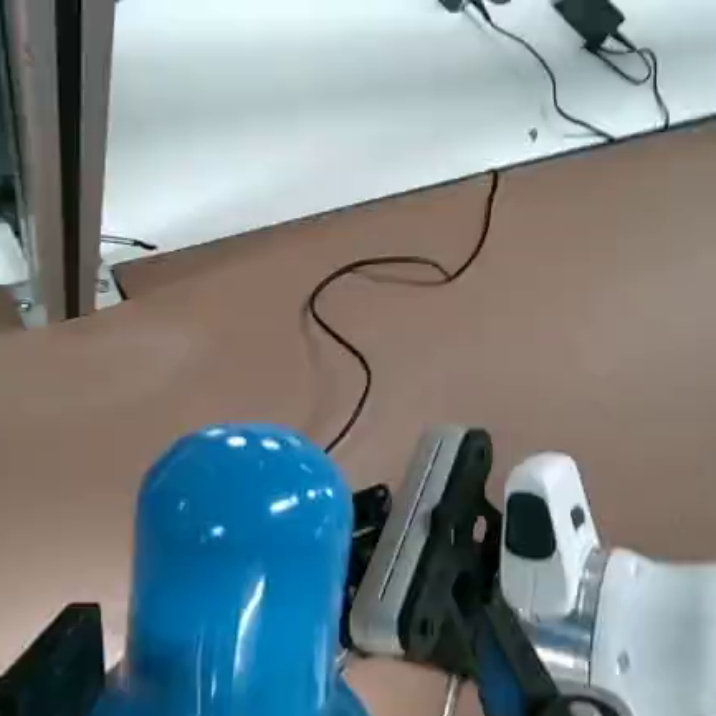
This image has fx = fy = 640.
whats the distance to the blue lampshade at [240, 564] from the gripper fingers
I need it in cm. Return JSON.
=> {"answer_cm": 3.2}
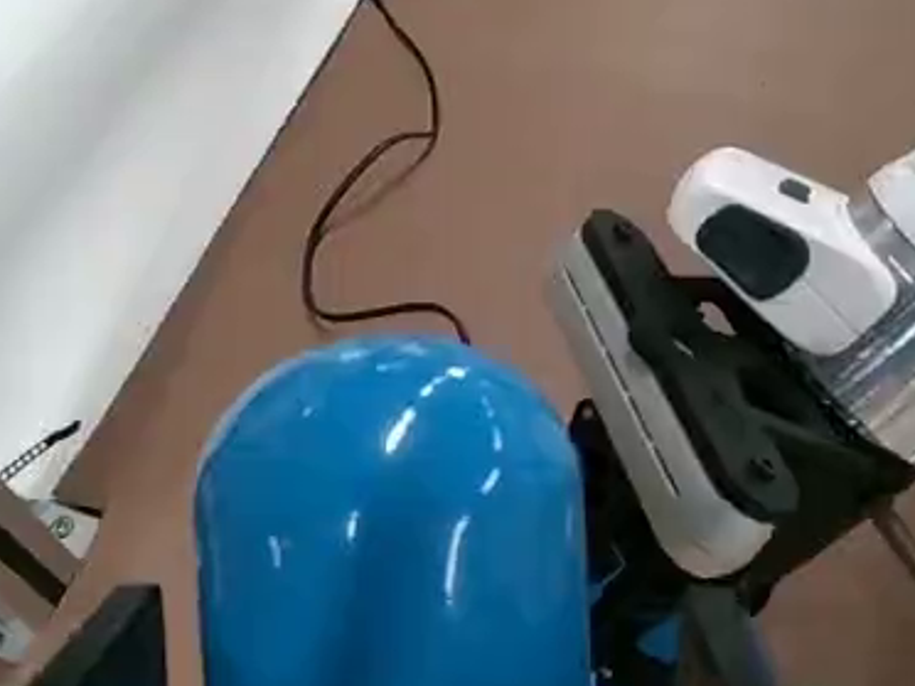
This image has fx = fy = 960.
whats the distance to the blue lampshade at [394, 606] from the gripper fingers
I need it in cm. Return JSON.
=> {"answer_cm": 3.9}
